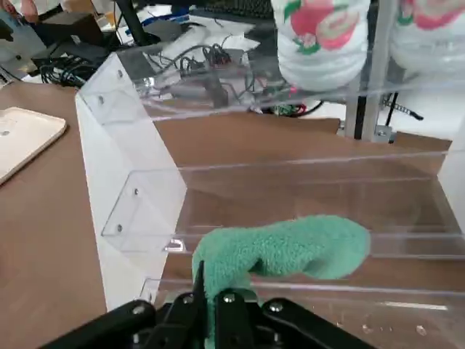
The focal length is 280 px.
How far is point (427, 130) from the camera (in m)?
0.414
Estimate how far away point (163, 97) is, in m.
0.255
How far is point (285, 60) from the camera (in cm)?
20.6
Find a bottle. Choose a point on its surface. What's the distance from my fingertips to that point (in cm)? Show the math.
Where the fingertips would meet: at (218, 274), depth ≈ 15.6 cm
Bottle: at (322, 33), depth ≈ 17.8 cm
Forward = object depth - fingertip depth = 17.8 - 15.6 = 2.2 cm
Right of the fingertips ≈ 6.5 cm
Down from the fingertips ≈ -14.6 cm
Straight-line distance = sqrt(forward^2 + right^2 + down^2) = sqrt(2.2^2 + 6.5^2 + (-14.6)^2) = 16.1 cm
